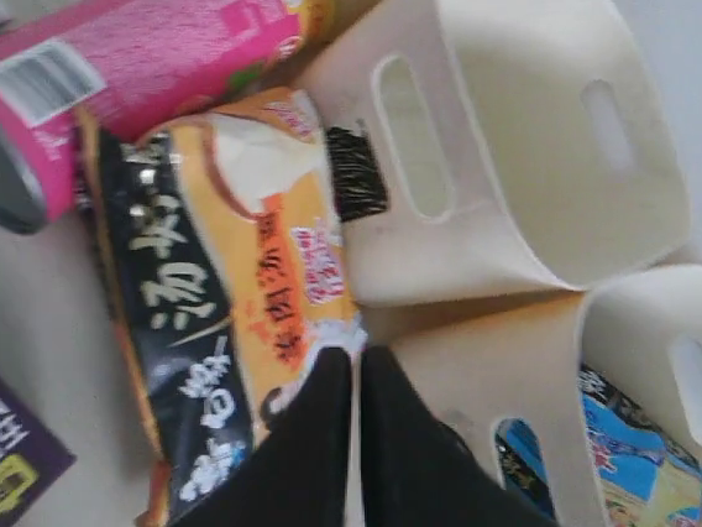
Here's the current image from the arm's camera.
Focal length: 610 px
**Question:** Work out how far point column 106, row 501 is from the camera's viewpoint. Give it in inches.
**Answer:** 10.6 in.

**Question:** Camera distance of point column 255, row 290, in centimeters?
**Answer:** 26.6 cm.

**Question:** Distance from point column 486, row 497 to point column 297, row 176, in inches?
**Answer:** 8.8 in.

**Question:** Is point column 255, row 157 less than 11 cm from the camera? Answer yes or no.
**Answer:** No.

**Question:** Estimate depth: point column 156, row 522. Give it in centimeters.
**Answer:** 25.0 cm.

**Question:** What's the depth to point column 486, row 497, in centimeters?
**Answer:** 7.1 cm.

